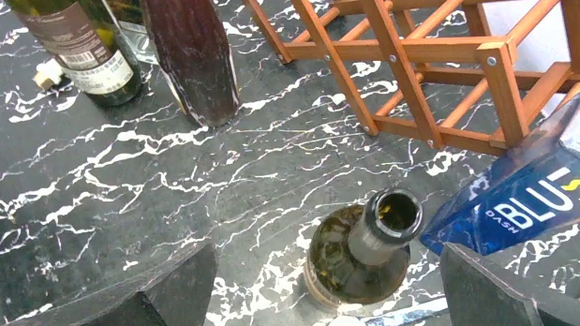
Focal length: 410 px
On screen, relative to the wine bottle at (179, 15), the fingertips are lower.
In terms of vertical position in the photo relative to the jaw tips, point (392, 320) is further down.
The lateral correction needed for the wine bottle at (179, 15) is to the left.
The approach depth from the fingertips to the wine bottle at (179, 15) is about 26.8 cm.
